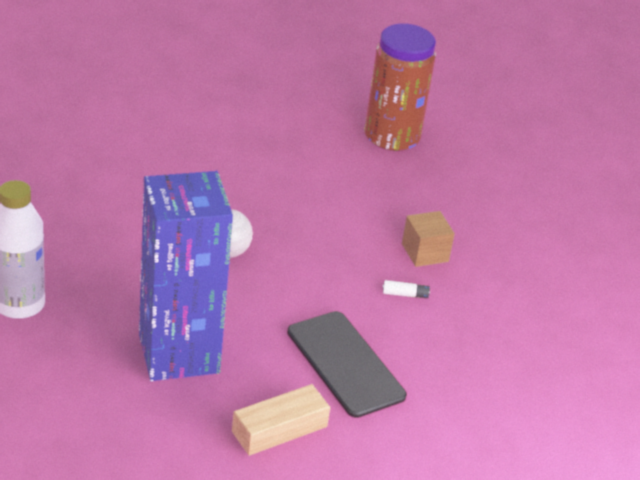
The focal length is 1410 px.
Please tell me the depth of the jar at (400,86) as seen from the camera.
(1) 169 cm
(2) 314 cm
1
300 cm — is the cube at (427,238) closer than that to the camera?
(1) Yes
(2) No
1
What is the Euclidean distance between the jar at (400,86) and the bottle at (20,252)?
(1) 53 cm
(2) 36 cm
1
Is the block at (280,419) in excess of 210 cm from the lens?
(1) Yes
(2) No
2
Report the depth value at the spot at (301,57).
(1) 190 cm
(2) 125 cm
1
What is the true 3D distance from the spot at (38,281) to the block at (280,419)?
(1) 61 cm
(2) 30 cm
2
